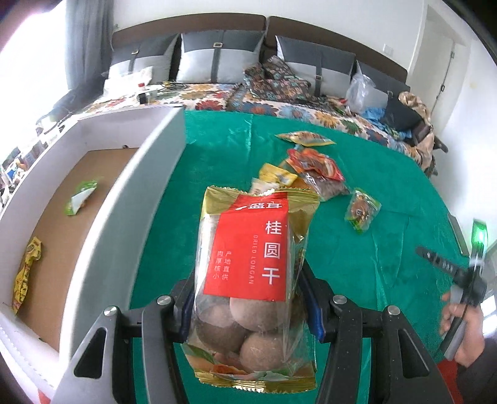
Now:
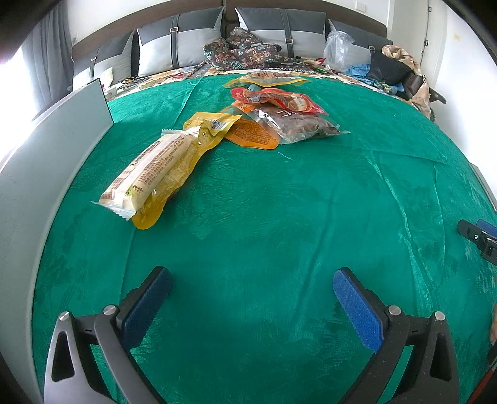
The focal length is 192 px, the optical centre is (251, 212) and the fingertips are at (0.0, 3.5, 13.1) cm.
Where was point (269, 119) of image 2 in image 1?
[312, 181]
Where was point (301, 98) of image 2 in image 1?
[330, 165]
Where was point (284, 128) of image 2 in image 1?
[321, 190]
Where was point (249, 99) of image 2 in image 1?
[300, 163]
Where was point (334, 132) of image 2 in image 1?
[346, 193]
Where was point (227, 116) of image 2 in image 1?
[287, 173]
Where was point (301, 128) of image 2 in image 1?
[330, 192]
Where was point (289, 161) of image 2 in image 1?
[317, 214]
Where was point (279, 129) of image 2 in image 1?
[318, 190]
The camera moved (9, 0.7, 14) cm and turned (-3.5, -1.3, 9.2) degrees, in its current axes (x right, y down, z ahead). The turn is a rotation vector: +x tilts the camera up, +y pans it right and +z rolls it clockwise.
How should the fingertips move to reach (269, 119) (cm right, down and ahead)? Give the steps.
In image 1: (312, 181)
Lens distortion: too large to triangulate
Depth ~ 19.5 cm
Right of the camera ~ 2.0 cm
Down from the camera ~ -10.3 cm
Offset = (right, down, depth) - fingertips = (2.0, -10.3, 19.5) - (0.0, 3.5, 13.1) = (2.0, -13.8, 6.4) cm
Between the fingers? no
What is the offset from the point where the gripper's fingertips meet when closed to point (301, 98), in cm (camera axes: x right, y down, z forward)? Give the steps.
In image 1: (330, 165)
Lens distortion: too large to triangulate
Depth ~ 23.0 cm
Right of the camera ~ 7.2 cm
Down from the camera ~ -16.1 cm
Offset = (right, down, depth) - fingertips = (7.2, -16.1, 23.0) - (0.0, 3.5, 13.1) = (7.2, -19.6, 9.9) cm
Between the fingers? no
